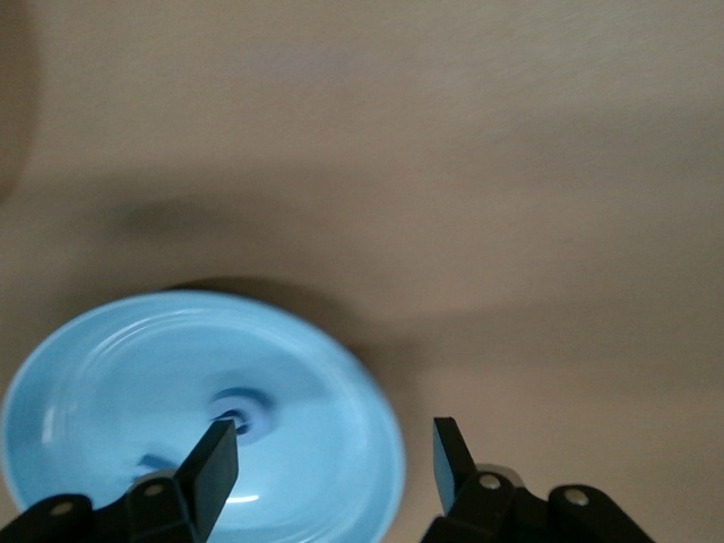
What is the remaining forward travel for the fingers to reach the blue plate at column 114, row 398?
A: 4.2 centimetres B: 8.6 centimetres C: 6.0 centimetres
C
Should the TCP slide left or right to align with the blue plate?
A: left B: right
A
